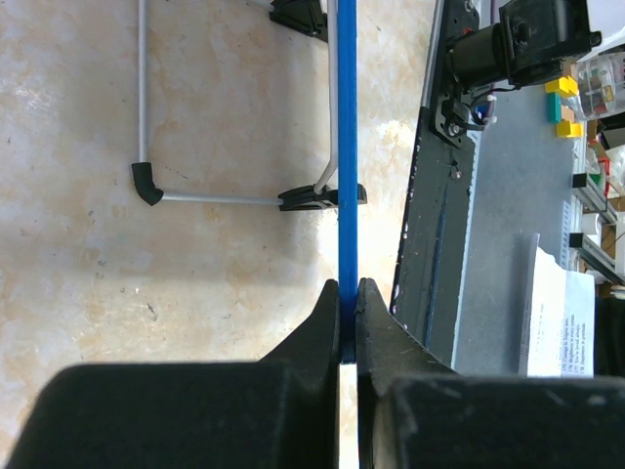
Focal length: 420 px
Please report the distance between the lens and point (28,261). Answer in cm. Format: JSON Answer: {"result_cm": 22}
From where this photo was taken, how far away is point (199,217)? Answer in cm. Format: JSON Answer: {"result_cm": 29}
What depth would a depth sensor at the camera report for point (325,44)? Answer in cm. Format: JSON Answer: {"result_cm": 37}
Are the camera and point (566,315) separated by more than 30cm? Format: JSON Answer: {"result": true}
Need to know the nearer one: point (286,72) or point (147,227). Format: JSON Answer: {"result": "point (147,227)"}
